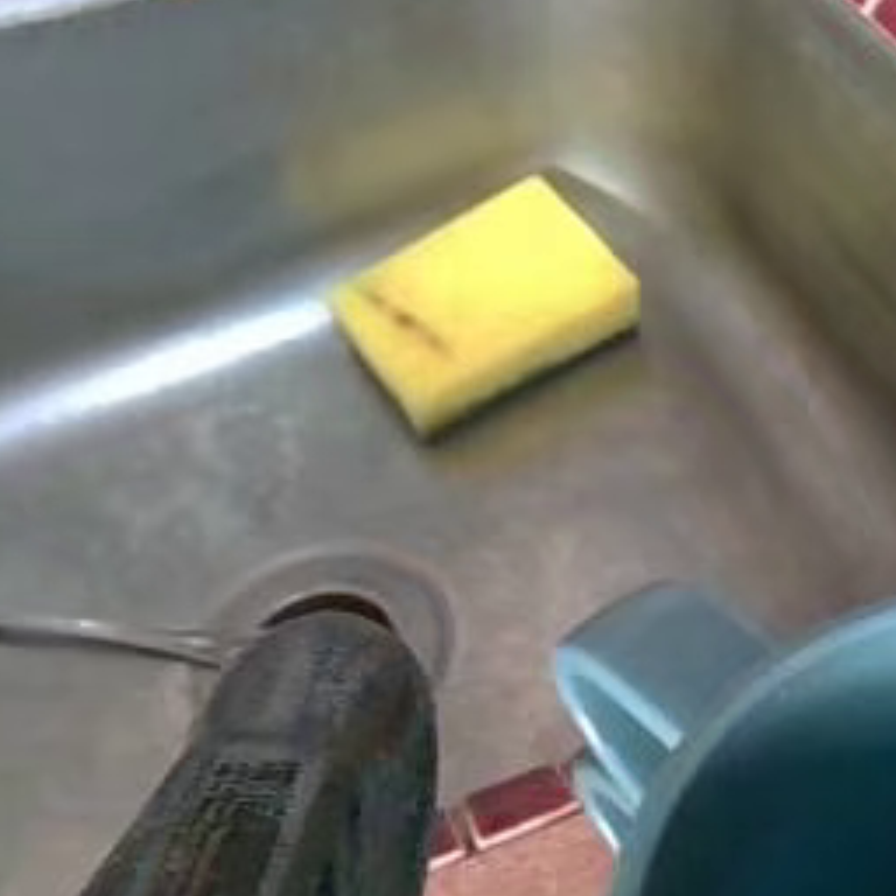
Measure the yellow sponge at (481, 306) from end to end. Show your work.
Actual size ≈ 9.2 cm
Endpoints: (372, 367), (599, 242)
Size in the image = sqrt((599 - 372)^2 + (367 - 242)^2) = 259 px
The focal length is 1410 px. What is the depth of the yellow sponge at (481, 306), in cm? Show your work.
Distance from the camera = focal length * actual size / size in the image = 1410 * 9.2 / 259 = 50.1 cm
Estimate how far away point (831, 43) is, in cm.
38.6
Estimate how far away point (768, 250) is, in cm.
47.0
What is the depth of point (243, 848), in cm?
7.1
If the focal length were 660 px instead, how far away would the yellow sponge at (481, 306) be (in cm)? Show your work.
Distance from the camera = focal length * actual size / size in the image = 660 * 9.2 / 259 = 23.4 cm
